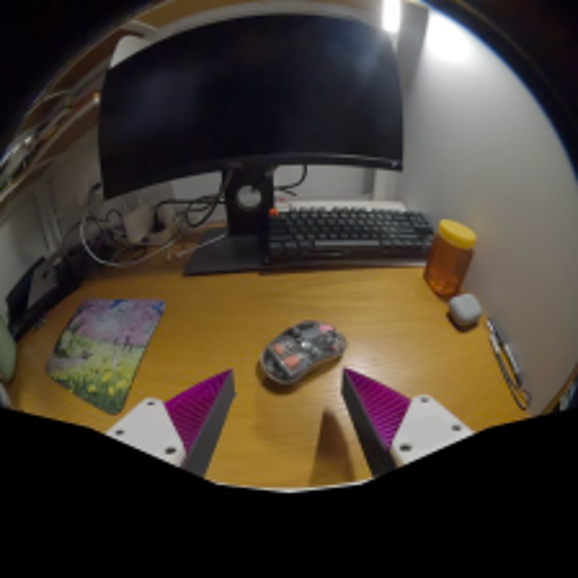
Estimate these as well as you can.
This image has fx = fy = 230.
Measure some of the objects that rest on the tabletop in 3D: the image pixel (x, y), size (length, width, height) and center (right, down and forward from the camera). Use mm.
transparent computer mouse: [295, 352]; [91, 51, 32]; [14, 73, 244] mm

